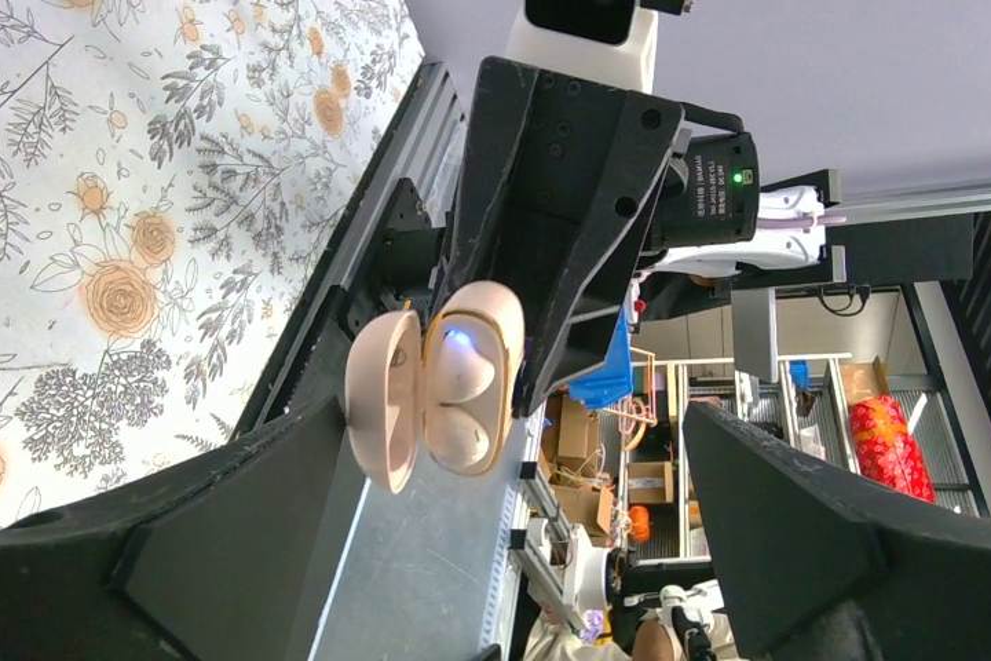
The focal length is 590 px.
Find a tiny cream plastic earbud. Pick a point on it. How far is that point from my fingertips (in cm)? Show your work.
Where the fingertips would meet: pixel (508, 411), depth ≈ 14.9 cm
Tiny cream plastic earbud: pixel (464, 371), depth ≈ 14.5 cm
Ahead = object depth - fingertip depth = 14.5 - 14.9 = -0.4 cm
Right of the fingertips ≈ -1.1 cm
Down from the fingertips ≈ -1.0 cm
Distance = √(ahead² + right² + down²) = √((-0.4)² + (-1.1)² + (-1.0)²) = 1.5 cm
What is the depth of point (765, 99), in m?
0.71
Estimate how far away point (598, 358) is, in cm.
23.0
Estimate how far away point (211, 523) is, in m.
0.09
